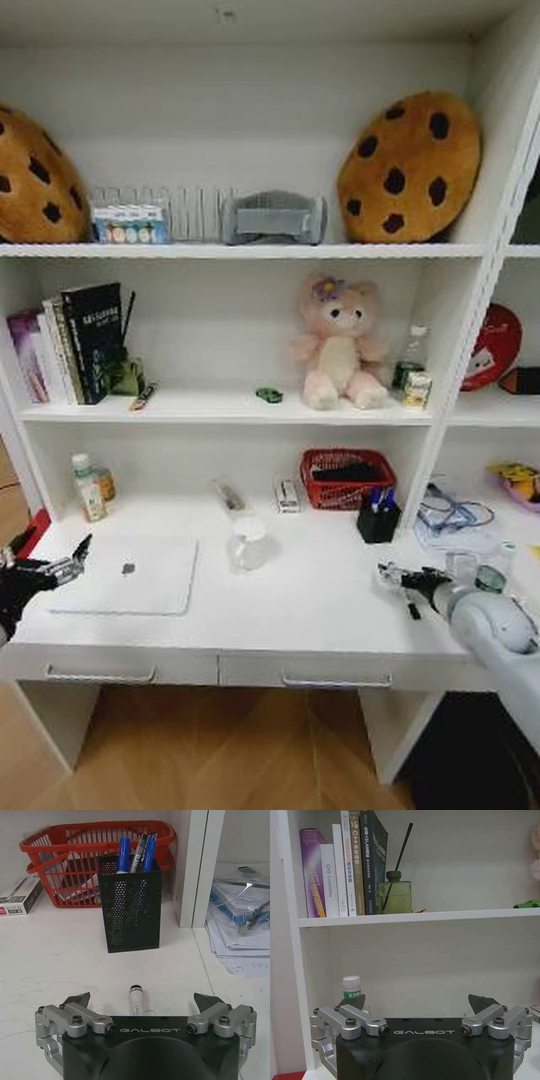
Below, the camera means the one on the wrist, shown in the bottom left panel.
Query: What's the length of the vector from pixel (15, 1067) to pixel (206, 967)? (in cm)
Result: 22.6 centimetres
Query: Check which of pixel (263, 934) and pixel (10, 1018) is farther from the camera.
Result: Pixel (263, 934)
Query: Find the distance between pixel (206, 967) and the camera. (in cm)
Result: 27.5 centimetres
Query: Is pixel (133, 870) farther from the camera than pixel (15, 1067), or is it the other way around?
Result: Pixel (133, 870)
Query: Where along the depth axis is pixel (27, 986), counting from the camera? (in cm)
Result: 26.2 centimetres
